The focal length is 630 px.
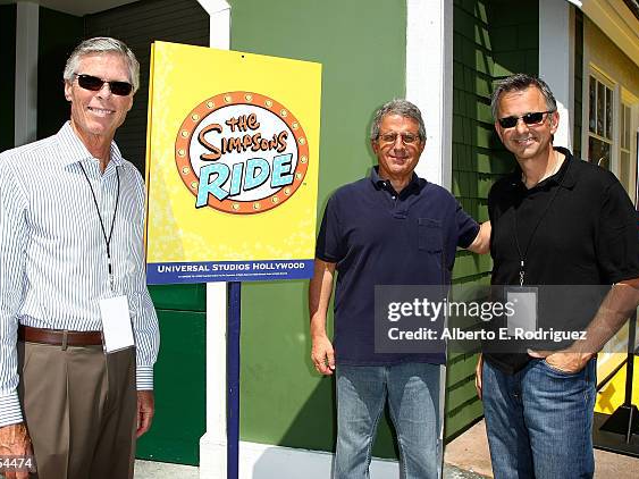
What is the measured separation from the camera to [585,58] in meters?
4.72

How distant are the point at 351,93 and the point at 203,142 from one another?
1.55m

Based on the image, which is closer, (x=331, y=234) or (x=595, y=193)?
(x=595, y=193)

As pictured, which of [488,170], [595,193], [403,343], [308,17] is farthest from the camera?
[488,170]

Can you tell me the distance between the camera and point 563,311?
216 cm

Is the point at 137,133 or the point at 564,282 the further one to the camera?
the point at 137,133

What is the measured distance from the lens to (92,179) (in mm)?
1991

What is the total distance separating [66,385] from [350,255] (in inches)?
45.4

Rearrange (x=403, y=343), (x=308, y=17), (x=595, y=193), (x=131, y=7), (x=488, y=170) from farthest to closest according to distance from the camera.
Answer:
1. (x=131, y=7)
2. (x=488, y=170)
3. (x=308, y=17)
4. (x=403, y=343)
5. (x=595, y=193)

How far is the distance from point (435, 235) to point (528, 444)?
2.76 ft

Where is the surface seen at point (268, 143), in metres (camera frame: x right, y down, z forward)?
(-0.18, -0.34, 2.26)

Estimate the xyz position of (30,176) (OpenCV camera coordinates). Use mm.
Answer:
(-852, -185, 1851)

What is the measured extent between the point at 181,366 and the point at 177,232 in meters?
2.08

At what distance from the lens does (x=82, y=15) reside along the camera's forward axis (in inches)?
248

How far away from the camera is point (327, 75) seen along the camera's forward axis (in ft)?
11.7

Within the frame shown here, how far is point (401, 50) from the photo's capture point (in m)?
3.40

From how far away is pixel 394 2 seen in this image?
3415 millimetres

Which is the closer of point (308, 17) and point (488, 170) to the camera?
point (308, 17)

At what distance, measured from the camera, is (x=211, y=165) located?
2.18 meters

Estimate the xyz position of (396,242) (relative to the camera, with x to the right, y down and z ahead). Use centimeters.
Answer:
(30, 1, 247)

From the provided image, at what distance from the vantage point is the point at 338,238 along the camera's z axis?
2.57 m

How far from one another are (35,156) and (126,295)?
514 mm

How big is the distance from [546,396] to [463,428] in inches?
90.9
